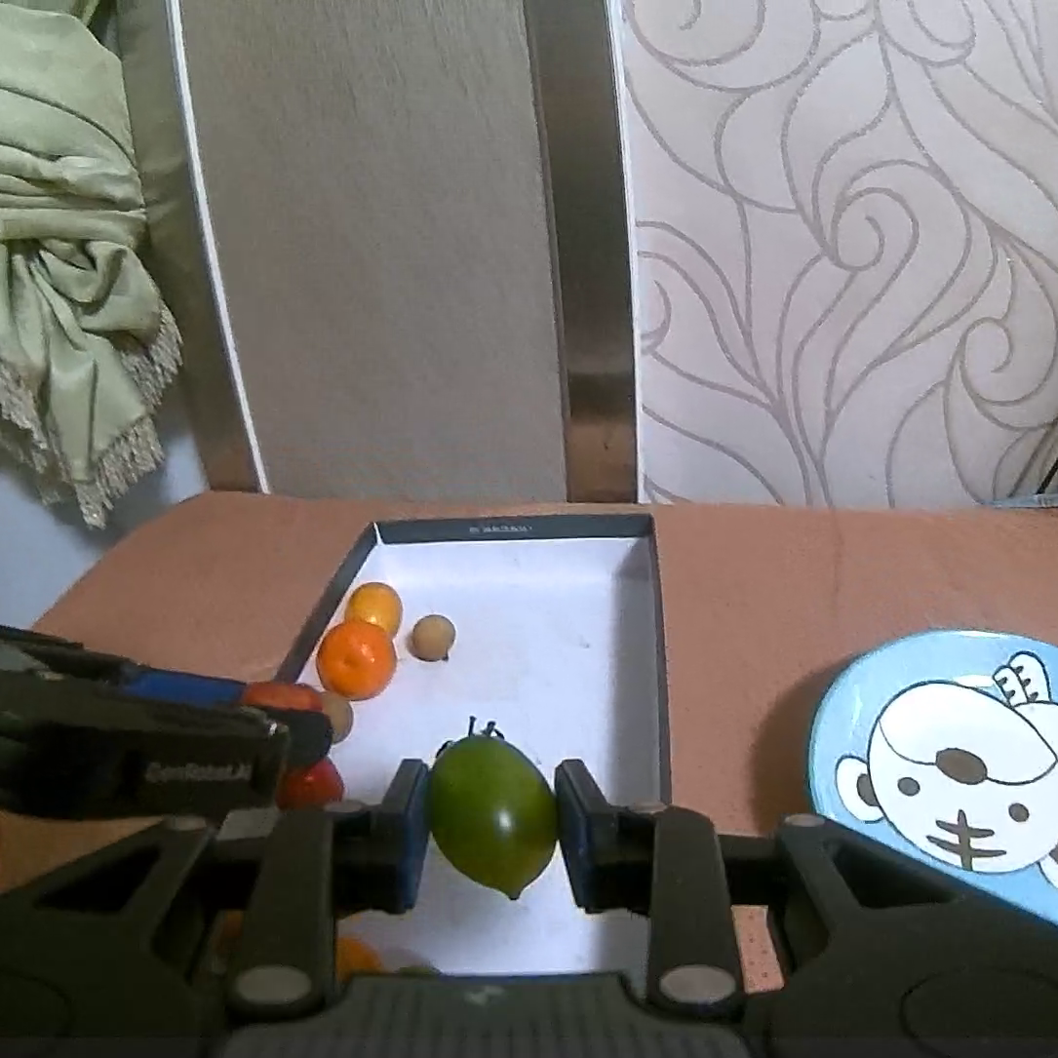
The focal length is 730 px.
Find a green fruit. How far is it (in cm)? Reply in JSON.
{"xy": [491, 822], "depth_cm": 13.2}
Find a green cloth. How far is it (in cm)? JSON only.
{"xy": [28, 225], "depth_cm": 41.1}
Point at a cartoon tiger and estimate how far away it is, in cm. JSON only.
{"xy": [1008, 786], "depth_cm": 25.6}
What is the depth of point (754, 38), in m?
0.393
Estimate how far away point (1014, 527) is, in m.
0.448
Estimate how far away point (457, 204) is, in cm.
47.3
